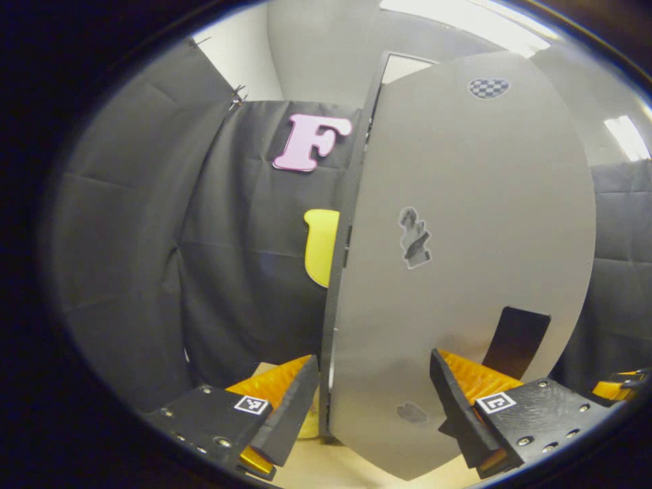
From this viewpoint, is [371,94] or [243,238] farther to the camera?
[243,238]

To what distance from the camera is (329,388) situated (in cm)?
29.3

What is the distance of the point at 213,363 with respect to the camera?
77.4cm

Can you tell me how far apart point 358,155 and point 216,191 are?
0.75 m

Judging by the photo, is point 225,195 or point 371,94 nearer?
point 371,94

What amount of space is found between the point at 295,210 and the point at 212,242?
0.38 metres

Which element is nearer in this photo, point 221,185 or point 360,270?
point 360,270

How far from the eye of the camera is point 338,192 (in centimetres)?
82.2

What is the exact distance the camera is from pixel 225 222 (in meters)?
0.82

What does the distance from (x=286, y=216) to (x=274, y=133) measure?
0.45m

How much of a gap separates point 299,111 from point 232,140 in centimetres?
34.5

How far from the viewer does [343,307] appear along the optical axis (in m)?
0.28

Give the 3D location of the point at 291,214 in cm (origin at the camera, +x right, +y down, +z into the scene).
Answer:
(-13.9, -12.9, 83.0)

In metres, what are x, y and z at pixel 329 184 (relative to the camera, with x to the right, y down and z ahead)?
(0.006, -0.267, 0.824)

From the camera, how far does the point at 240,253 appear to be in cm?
82.6

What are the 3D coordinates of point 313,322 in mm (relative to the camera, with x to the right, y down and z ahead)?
(-63, 361, 845)

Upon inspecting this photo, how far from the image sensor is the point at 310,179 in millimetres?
826

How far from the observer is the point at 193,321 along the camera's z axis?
767 millimetres

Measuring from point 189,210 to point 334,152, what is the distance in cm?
67.6

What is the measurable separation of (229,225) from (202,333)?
1.814ft

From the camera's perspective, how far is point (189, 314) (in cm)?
76.0
